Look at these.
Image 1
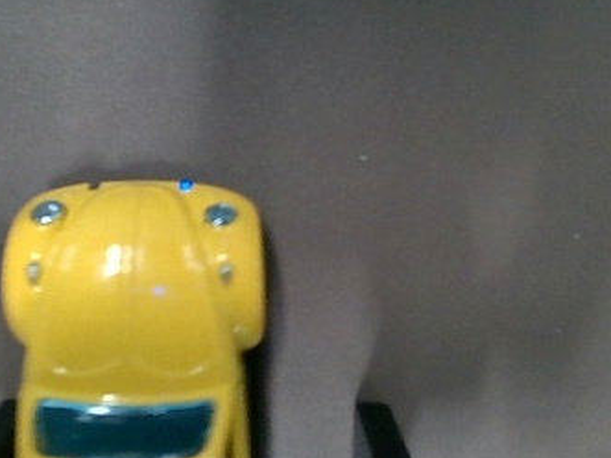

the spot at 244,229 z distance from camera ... 5.2 in
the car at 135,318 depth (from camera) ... 4.8 in
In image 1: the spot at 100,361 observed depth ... 4.8 in
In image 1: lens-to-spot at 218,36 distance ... 5.3 in
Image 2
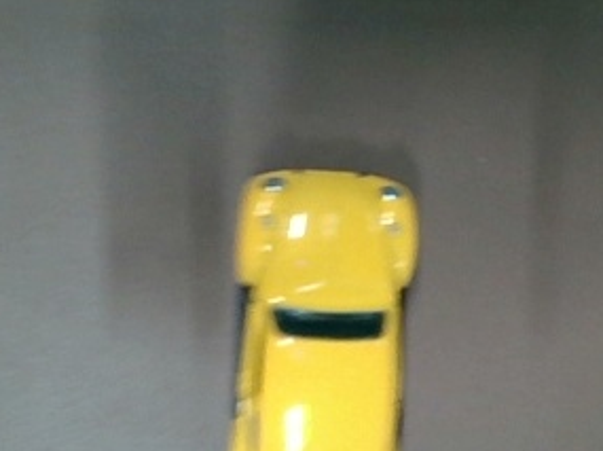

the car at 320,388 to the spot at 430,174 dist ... 2.8 in
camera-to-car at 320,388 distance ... 7.8 in
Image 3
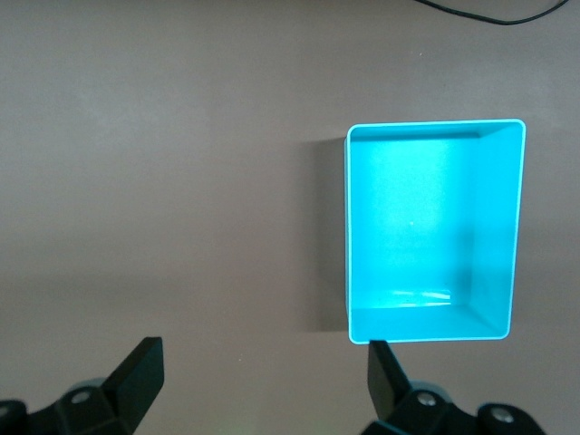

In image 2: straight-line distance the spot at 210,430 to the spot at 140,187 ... 2.8 in
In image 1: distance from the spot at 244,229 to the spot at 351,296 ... 1.1 in
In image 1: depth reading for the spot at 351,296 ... 5.8 in
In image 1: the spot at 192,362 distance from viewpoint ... 4.9 in
